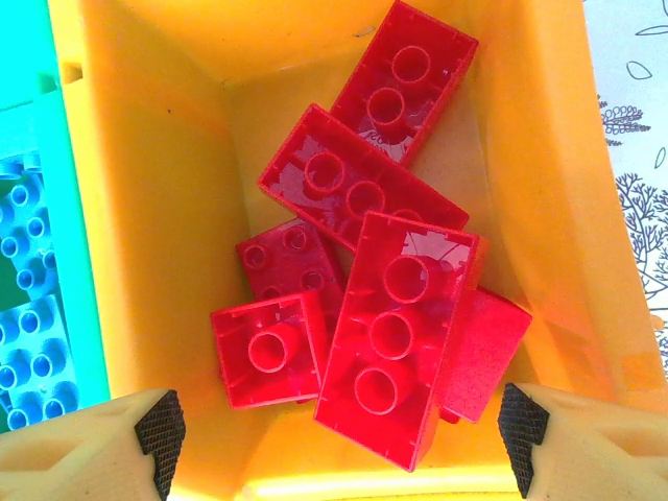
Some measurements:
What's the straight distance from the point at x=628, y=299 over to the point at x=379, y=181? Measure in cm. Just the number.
7.6

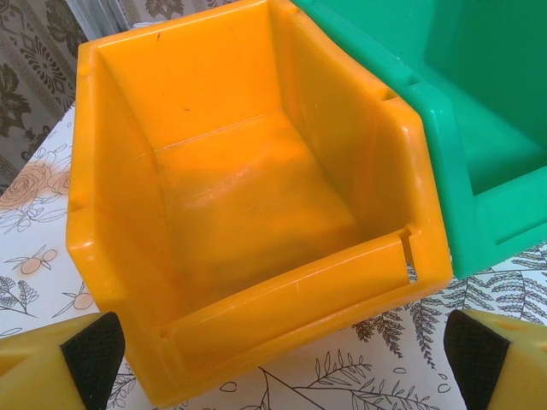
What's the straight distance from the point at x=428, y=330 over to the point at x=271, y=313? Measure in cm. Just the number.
7.5

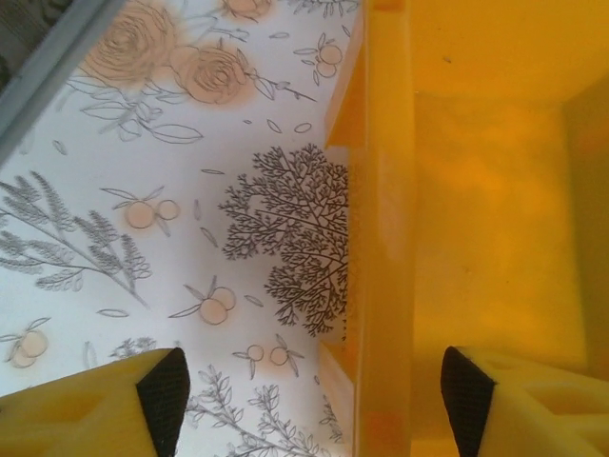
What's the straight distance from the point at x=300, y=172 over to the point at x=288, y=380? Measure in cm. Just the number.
8.2

